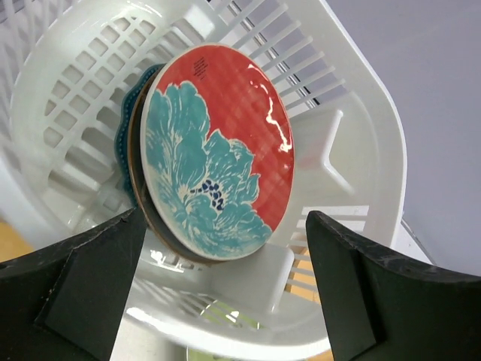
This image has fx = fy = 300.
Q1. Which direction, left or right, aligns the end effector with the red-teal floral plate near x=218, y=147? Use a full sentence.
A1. The lateral correction needed for the red-teal floral plate near x=218, y=147 is to the left.

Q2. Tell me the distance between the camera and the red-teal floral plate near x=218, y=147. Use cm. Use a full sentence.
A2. From where the picture was taken, the red-teal floral plate near x=218, y=147 is about 30.2 cm away.

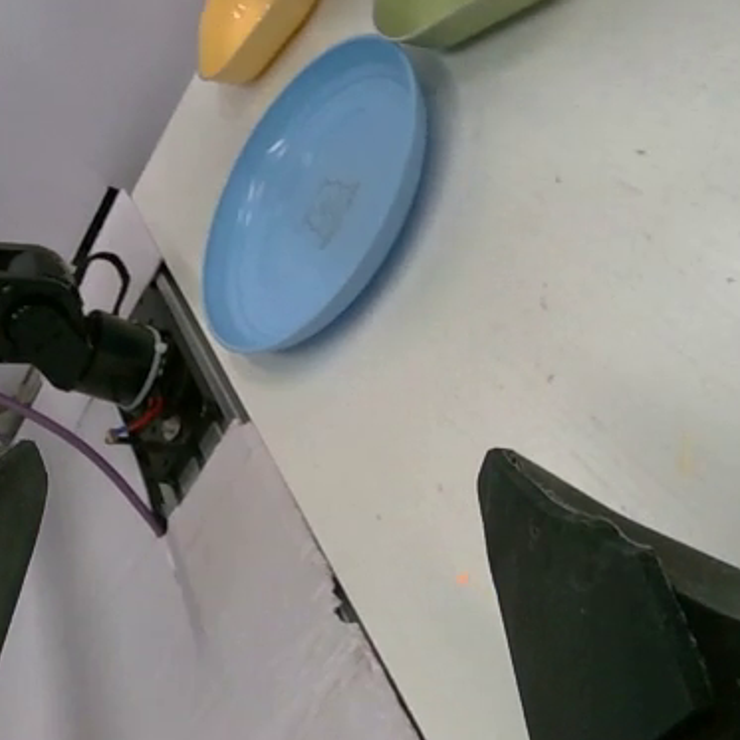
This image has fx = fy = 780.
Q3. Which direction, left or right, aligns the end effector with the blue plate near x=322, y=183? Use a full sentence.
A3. The lateral correction needed for the blue plate near x=322, y=183 is to the right.

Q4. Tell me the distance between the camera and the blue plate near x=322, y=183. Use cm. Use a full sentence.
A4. From where the picture was taken, the blue plate near x=322, y=183 is about 48.0 cm away.

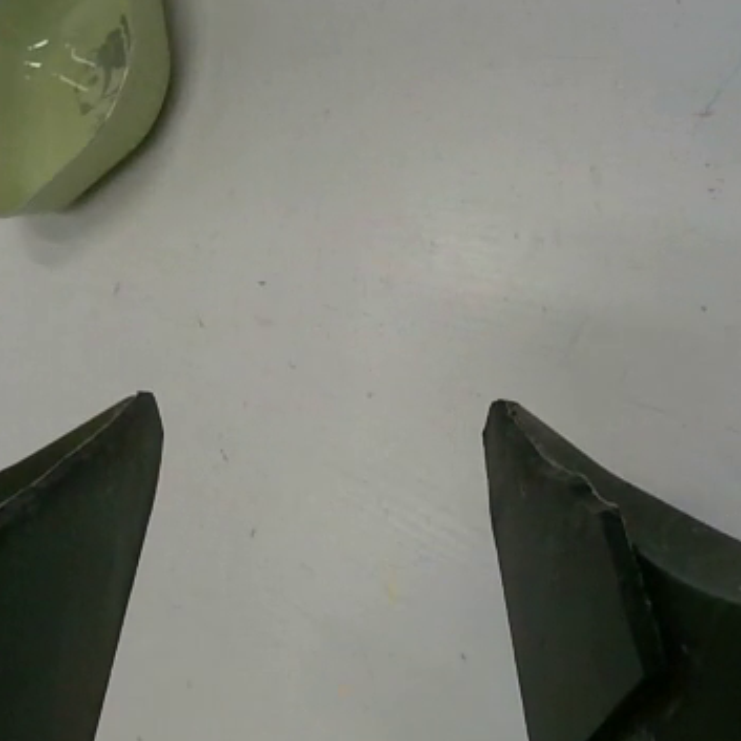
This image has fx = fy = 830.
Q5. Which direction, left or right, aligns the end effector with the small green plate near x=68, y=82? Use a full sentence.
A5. The lateral correction needed for the small green plate near x=68, y=82 is to the left.

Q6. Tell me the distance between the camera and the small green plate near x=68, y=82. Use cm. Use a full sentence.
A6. From where the picture was taken, the small green plate near x=68, y=82 is about 43.9 cm away.

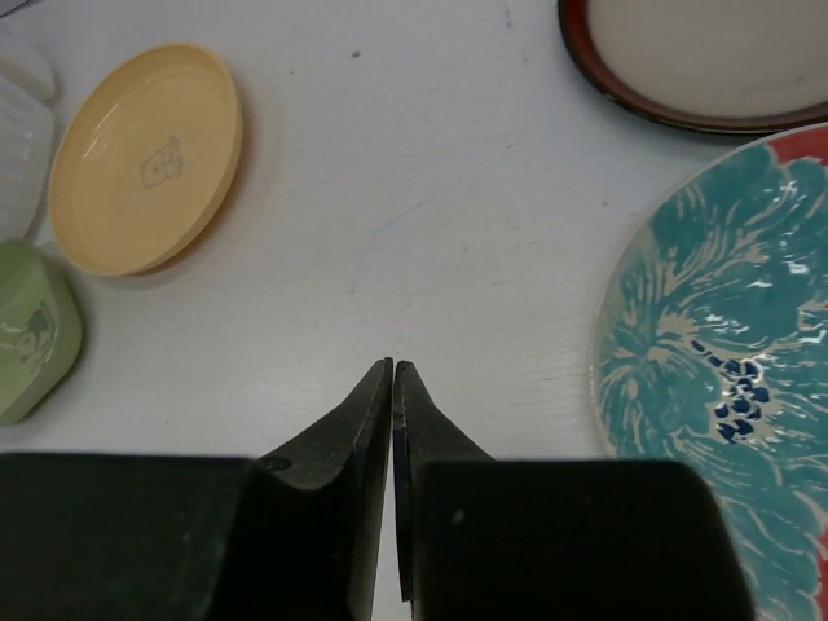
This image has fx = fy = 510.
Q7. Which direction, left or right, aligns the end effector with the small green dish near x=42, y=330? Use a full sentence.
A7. The lateral correction needed for the small green dish near x=42, y=330 is to the left.

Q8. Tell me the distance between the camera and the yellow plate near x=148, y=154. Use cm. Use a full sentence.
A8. From where the picture was taken, the yellow plate near x=148, y=154 is about 42.5 cm away.

